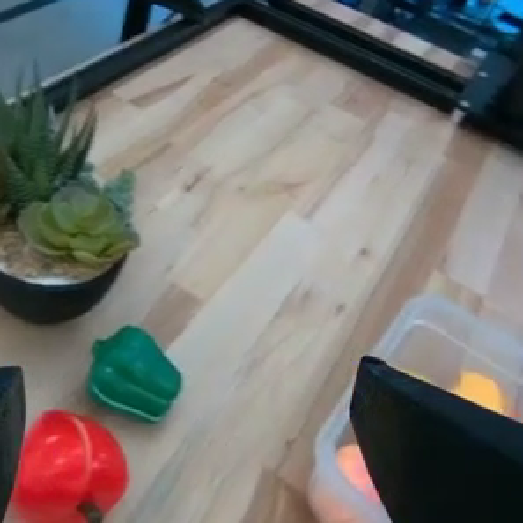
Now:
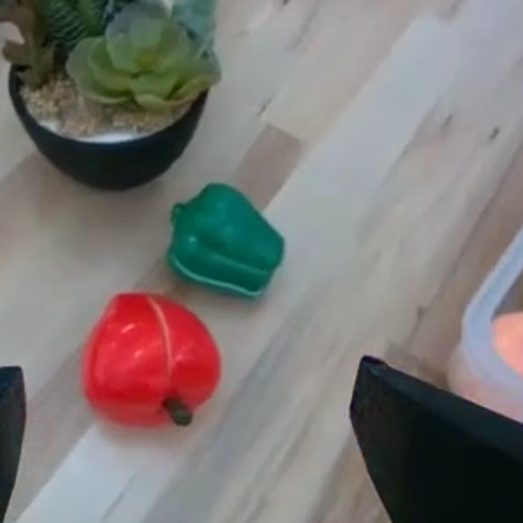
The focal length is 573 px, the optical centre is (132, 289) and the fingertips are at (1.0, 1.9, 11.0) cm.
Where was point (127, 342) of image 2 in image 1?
[51, 451]
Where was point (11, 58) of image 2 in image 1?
out of view
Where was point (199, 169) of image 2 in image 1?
[117, 313]
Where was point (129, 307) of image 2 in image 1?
[53, 421]
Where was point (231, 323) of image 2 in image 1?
[136, 443]
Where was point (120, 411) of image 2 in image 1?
[41, 512]
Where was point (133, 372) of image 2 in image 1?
[55, 476]
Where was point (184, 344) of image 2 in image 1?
[100, 453]
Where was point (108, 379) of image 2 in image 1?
[33, 482]
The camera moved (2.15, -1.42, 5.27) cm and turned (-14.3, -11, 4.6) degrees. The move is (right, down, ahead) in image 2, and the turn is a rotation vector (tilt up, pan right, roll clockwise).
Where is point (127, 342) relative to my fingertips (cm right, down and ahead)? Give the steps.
In image 1: (51, 451)
Lens distortion: small
With the camera's turn undone = (51, 451) rotated by (14.3, 11, -4.6) degrees = (170, 304)
Parallax in x = 170 - 127 = 43 px
Pixels from centre = 170 - 132 = 38 px
Depth = (focal length * move right - pixels from centre * move ahead) / parallax = (573 * 2.15 - 38 * 5.27) / 43 = (1231.95 - 200.26) / 43 = 1031.69 / 43 = 24.0 cm
Right of the camera = (x - centre x) * depth / focal length = (127 - 132) * 24.0 / 573 = -0.2 cm
Down from the camera = (y - centre y) * depth / focal length = (342 - 289) * 24.0 / 573 = 2.2 cm
From the fingertips = (right, down, depth) - fingertips = (-0.2, 2.2, 24.0) - (1.0, 1.9, 11.0) = (-1.2, 0.3, 13.0) cm
If I closed now, would that point be between the fingertips? no
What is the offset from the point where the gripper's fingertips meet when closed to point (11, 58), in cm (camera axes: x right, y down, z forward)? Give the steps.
In image 1: out of view, so can't triangulate
Depth by eye ~ 27.8 cm
Right of the camera = (x - centre x) * depth / focal length = (11 - 132) * 27.8 / 573 = -5.9 cm
Down from the camera = (y - centre y) * depth / focal length = (58 - 289) * 27.8 / 573 = -11.2 cm
From the fingertips = (right, down, depth) - fingertips = (-5.9, -11.2, 27.8) - (1.0, 1.9, 11.0) = (-6.9, -13.1, 16.8) cm
If I closed now, would that point be between the fingertips? no
